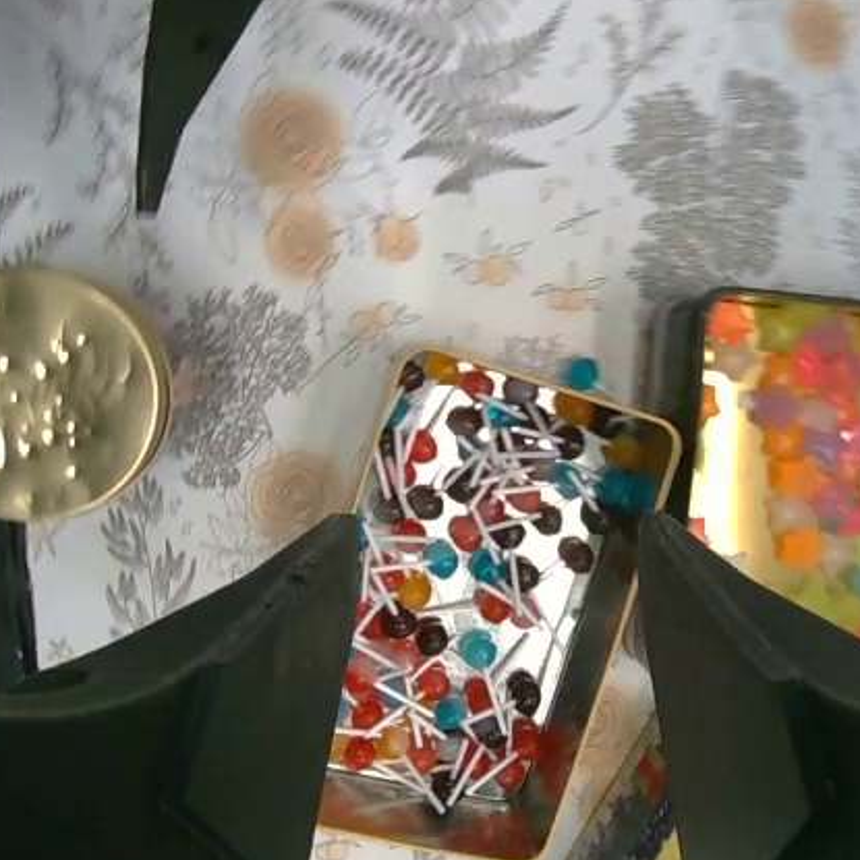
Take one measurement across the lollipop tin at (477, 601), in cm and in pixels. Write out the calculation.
Actual span ≈ 19.8 cm
Edge pixels: (399, 843), (548, 385)
Span in the image = √((548 - 399)² + (843 - 385)²) = 482 px
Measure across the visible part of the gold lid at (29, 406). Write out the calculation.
Actual span ≈ 8.1 cm
Edge pixels: (29, 266), (29, 519)
Span in the image = 519 - 266 = 253 px
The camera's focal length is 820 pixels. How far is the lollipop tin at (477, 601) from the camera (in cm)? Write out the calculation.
Distance from the camera = focal length × actual span / span in the image = 820 × 19.8 / 482 = 33.7 cm
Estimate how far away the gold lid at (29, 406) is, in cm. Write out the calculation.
Distance from the camera = focal length × actual span / span in the image = 820 × 8.1 / 253 = 26.3 cm
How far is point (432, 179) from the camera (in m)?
0.340
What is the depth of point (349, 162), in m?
0.333
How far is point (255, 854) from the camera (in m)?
0.088
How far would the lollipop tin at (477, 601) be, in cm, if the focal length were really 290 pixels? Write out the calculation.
Distance from the camera = focal length × actual span / span in the image = 290 × 19.8 / 482 = 11.9 cm
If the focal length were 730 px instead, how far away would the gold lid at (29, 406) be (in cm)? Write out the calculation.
Distance from the camera = focal length × actual span / span in the image = 730 × 8.1 / 253 = 23.4 cm
